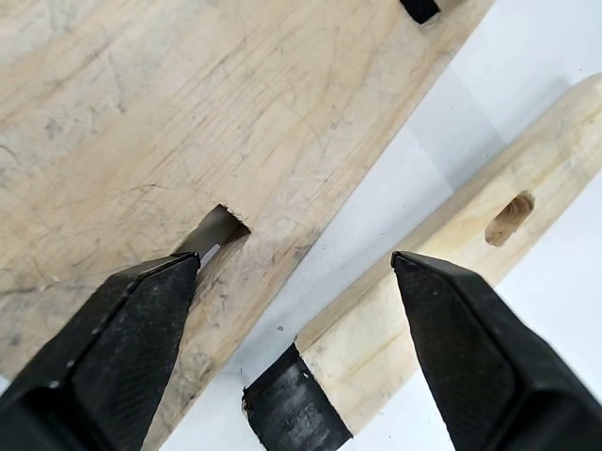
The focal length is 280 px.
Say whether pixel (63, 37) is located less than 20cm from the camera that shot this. yes
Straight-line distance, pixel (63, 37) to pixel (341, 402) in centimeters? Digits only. 14.8
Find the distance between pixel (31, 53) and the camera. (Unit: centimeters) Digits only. 8.3
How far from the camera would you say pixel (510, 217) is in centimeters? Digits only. 13.0
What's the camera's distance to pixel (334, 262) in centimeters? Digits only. 11.8
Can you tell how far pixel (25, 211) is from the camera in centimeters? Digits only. 8.5
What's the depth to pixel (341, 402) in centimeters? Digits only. 10.1
